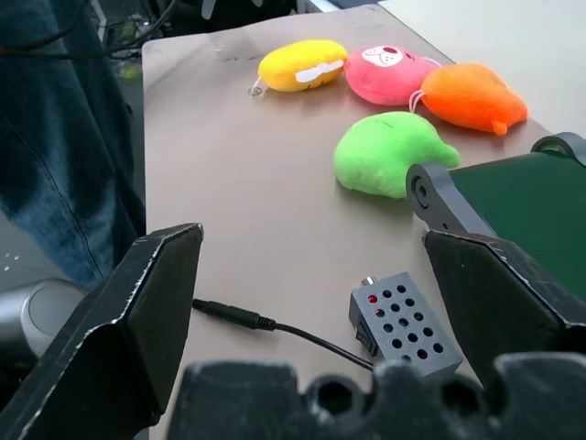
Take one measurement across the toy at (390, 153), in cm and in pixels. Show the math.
Actual size ~ 9.0 cm
Edges: (341, 183), (434, 128)
Size in the image = sqrt((434 - 341)**2 + (183 - 128)**2) = 108 px
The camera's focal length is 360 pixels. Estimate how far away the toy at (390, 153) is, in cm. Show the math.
Distance from the camera = focal length * actual size / size in the image = 360 * 9.0 / 108 = 30.0 cm
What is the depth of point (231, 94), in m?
0.45
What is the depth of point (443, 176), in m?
0.23
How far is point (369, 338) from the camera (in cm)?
20.9
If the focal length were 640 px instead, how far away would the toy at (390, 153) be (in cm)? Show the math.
Distance from the camera = focal length * actual size / size in the image = 640 * 9.0 / 108 = 53.3 cm
